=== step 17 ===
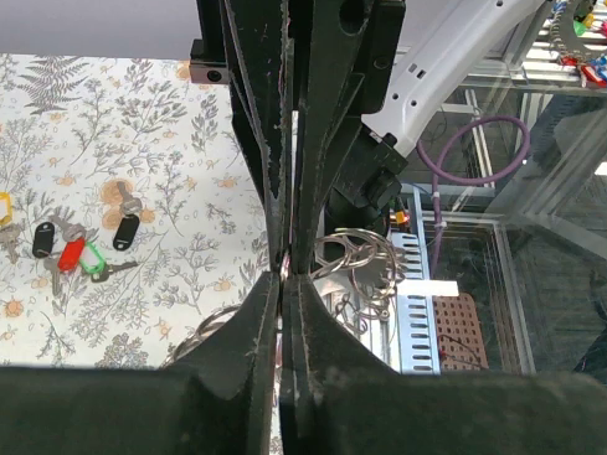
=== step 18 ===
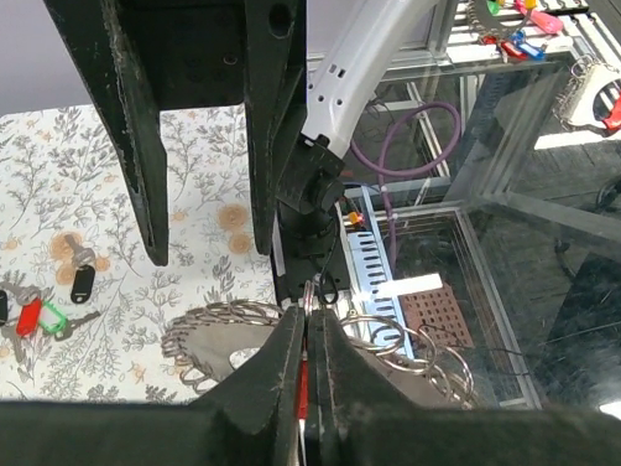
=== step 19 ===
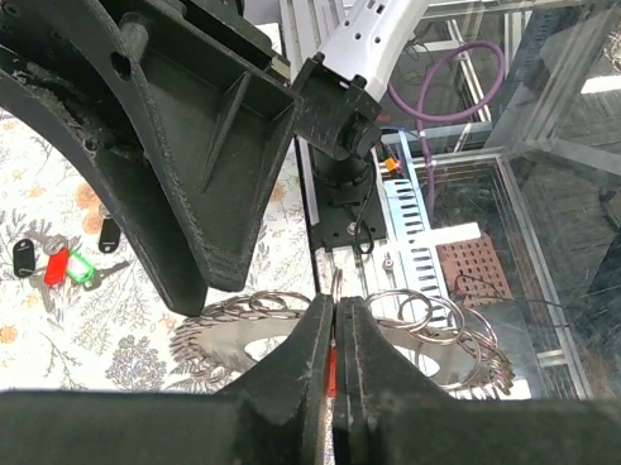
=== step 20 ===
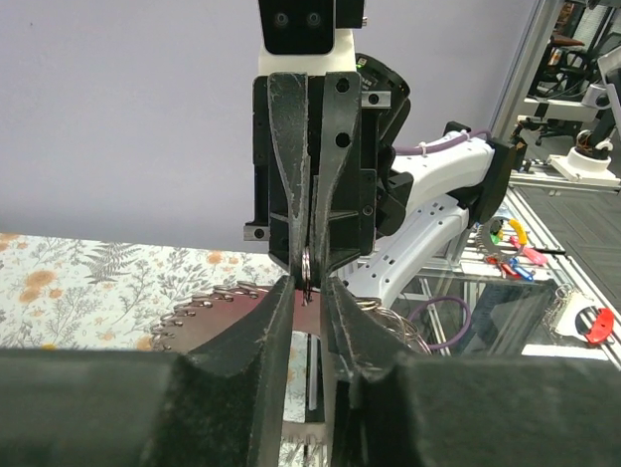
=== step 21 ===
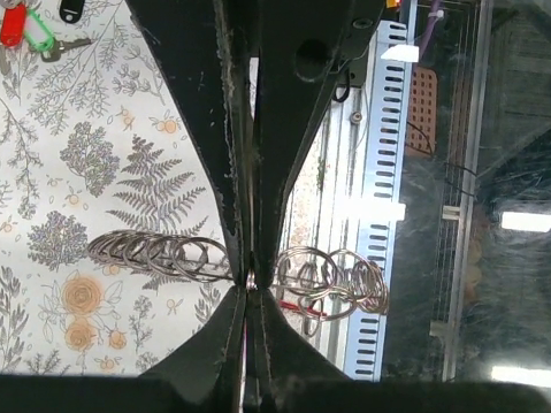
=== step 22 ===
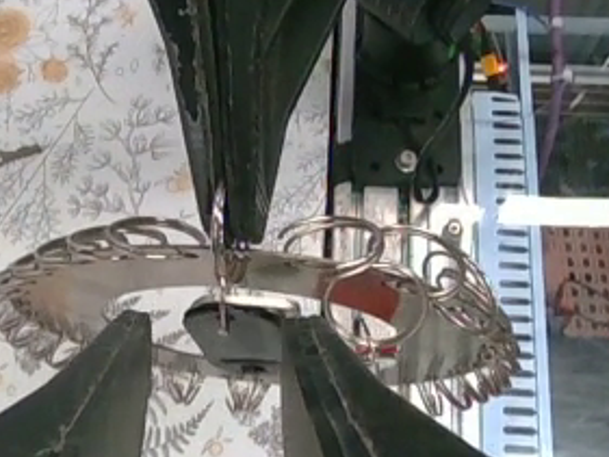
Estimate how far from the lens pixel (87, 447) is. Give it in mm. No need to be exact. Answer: 87mm.
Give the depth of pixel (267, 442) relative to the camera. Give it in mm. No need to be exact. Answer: 490mm.
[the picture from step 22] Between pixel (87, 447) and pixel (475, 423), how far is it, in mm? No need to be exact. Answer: 434mm.
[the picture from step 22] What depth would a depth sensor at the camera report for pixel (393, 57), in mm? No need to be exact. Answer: 547mm.
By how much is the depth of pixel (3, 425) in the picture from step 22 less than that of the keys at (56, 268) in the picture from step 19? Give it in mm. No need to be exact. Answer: 452mm.
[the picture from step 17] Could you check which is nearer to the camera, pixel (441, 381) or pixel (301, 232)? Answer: Pixel (441, 381).
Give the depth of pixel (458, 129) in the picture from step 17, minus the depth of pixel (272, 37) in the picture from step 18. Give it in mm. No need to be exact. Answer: 515mm.
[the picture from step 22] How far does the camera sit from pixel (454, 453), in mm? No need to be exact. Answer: 86mm.
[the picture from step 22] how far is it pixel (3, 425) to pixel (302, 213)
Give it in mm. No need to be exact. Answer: 461mm.
